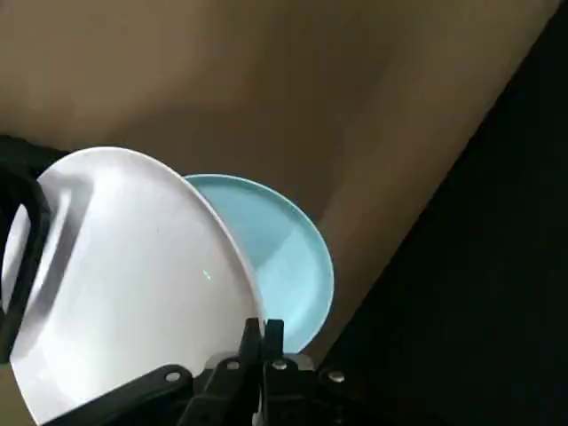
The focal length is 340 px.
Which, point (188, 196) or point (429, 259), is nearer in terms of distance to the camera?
point (188, 196)

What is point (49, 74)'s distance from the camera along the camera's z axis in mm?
198

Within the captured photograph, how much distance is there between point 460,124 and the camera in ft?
1.76

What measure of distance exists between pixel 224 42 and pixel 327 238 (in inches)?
12.00

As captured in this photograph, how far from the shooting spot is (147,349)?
7.38 inches

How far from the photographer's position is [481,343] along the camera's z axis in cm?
54.7

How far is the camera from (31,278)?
207 millimetres

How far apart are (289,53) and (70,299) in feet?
0.80

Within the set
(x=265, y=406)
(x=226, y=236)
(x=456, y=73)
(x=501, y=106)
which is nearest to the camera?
(x=265, y=406)

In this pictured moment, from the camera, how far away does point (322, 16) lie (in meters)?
0.29

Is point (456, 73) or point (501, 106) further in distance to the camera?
point (501, 106)

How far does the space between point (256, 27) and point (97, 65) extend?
0.12m

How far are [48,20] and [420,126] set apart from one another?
1.393 feet

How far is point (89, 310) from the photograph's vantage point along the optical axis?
8.01 inches

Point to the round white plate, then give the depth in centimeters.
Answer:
(125, 276), 19.0 centimeters

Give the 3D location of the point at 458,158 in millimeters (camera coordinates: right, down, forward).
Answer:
(303, -98, 598)

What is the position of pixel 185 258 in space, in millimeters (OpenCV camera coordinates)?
(-50, 22, 171)

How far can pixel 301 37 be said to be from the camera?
11.23 inches
